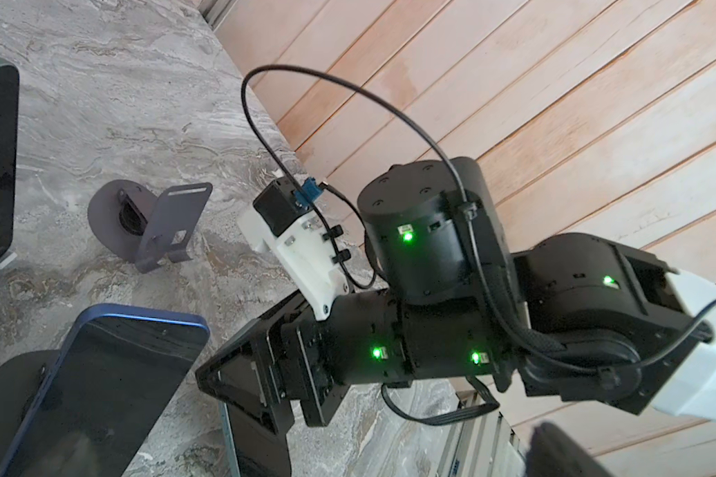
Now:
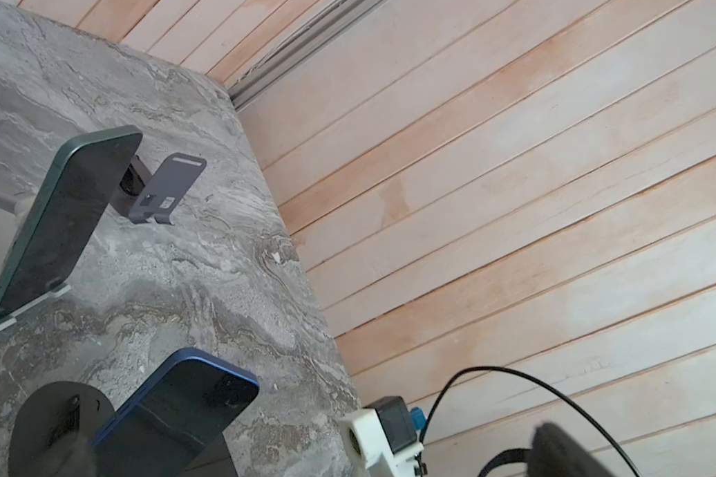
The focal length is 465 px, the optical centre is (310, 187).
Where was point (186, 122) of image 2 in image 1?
[147, 51]
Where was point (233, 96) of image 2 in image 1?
[205, 11]
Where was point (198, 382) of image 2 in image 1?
[125, 338]
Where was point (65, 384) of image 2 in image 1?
[32, 354]
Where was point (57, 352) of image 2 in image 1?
[18, 324]
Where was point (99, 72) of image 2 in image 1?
[27, 15]
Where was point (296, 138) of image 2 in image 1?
[282, 42]
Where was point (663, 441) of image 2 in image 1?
out of view
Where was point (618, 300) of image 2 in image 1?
[673, 140]
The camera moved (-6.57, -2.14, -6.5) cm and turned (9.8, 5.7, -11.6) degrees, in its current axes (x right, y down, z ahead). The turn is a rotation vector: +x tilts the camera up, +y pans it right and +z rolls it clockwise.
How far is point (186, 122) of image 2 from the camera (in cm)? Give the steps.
Same point in image 1: (147, 51)
Lens distortion: small, but non-square pixels can throw off triangulation
Depth by eye ≈ 67.1 cm
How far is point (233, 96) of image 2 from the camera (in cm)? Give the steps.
Same point in image 1: (205, 11)
Lens distortion: small, but non-square pixels can throw off triangulation
Depth by eye ≈ 86.5 cm
